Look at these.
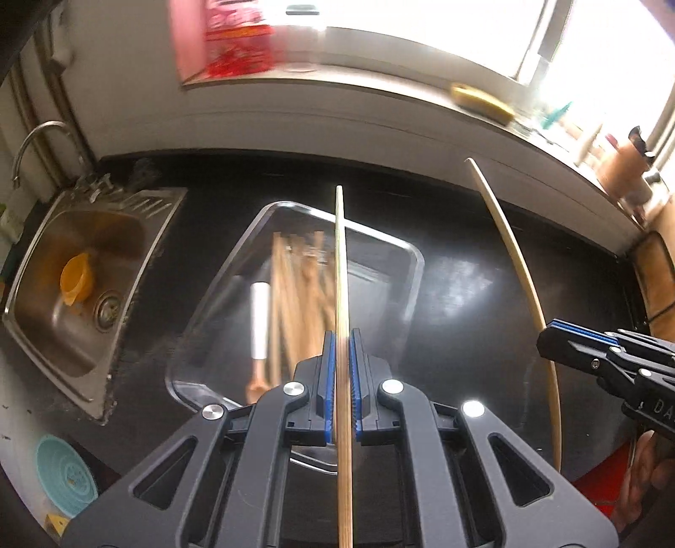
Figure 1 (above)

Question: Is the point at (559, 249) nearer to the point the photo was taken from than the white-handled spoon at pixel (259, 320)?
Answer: No.

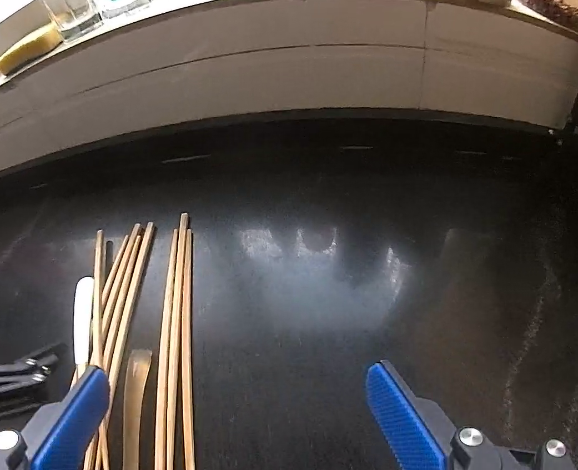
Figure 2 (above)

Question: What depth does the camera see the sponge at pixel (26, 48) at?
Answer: Around 10.2 inches.

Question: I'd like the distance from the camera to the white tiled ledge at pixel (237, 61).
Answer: Around 11.8 inches.

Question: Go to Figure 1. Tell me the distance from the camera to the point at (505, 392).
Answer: Around 10.8 inches.

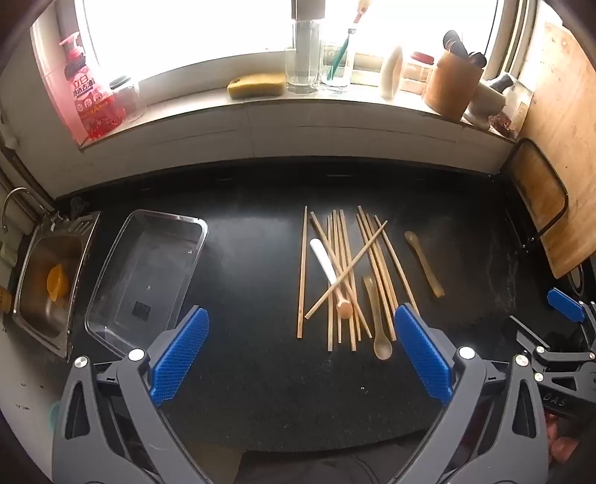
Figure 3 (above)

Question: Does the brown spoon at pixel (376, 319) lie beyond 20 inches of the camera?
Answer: No.

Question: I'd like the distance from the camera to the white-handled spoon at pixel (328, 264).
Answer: Around 14.3 inches.

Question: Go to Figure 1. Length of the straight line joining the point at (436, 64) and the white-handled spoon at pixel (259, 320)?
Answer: Around 17.9 inches.

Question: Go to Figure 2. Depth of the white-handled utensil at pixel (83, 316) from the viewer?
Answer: Around 10.1 inches.

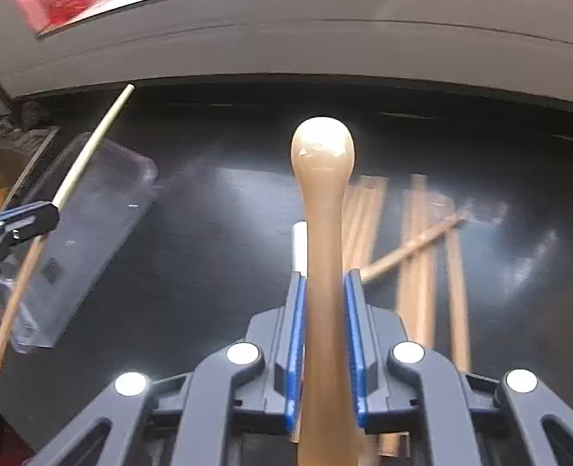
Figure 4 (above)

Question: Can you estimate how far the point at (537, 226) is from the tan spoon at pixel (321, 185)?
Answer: Around 10.5 inches.

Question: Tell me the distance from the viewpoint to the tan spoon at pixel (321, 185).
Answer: Around 5.2 inches.

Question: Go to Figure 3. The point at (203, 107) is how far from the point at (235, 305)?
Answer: Around 14.0 inches.

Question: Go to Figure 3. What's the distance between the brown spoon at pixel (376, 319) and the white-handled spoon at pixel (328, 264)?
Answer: Around 4.7 inches.

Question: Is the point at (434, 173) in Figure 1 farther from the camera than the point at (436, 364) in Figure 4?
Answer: Yes.

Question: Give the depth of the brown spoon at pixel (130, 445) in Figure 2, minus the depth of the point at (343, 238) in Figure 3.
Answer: -8.0 inches.

